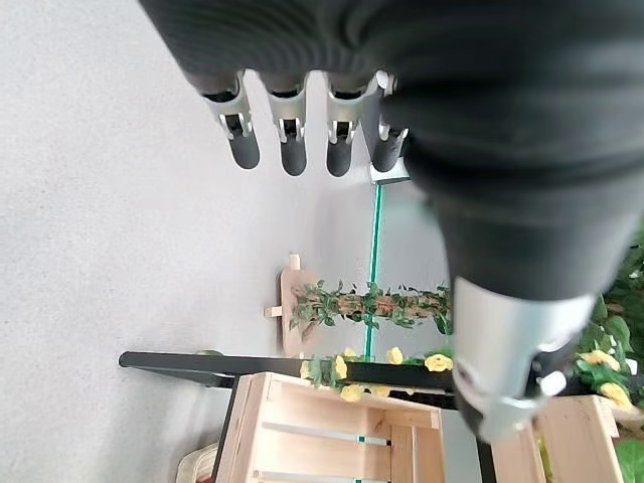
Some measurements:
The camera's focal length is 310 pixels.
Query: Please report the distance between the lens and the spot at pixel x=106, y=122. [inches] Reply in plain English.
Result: The camera sees the spot at pixel x=106, y=122 at a depth of 31.0 in.
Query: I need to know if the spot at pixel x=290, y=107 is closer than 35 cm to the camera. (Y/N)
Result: Y
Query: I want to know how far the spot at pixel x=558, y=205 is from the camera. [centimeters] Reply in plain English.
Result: The camera is separated from the spot at pixel x=558, y=205 by 5.4 cm.
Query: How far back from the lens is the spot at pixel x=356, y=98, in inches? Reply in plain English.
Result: The spot at pixel x=356, y=98 appears at a camera distance of 5.2 in.
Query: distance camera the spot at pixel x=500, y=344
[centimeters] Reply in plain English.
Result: Measured from the camera, the spot at pixel x=500, y=344 is 7.5 cm away.
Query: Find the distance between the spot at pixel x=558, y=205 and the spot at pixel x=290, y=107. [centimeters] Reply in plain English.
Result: A straight line from the spot at pixel x=558, y=205 to the spot at pixel x=290, y=107 would be 12.9 cm long.
